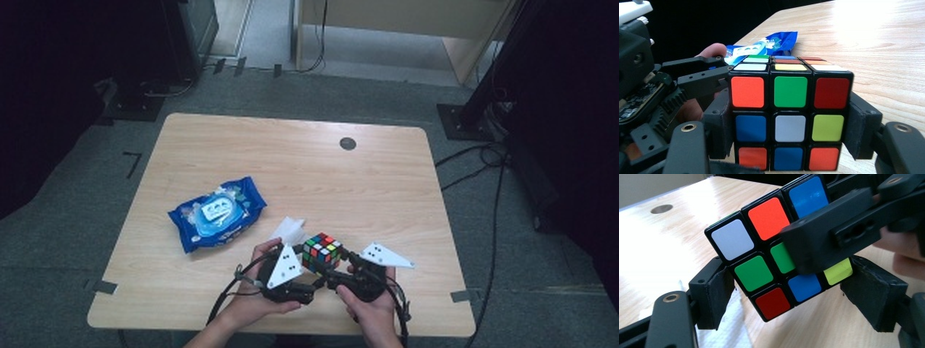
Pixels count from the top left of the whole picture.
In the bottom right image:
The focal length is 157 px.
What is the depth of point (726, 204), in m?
0.378
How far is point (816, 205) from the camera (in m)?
0.073
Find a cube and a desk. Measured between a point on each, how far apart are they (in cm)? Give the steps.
Cube: pixel (763, 268), depth ~ 8.1 cm
Desk: pixel (666, 247), depth ~ 26.4 cm
Difference in the image plane ~ 17.7 cm
Depth difference = 26.4 - 8.1 = 18.3 cm
Total distance = sqrt(difference in the image plane**2 + depth difference**2) = sqrt(17.7**2 + 18.3**2) = 25.5 cm
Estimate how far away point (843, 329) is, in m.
0.151
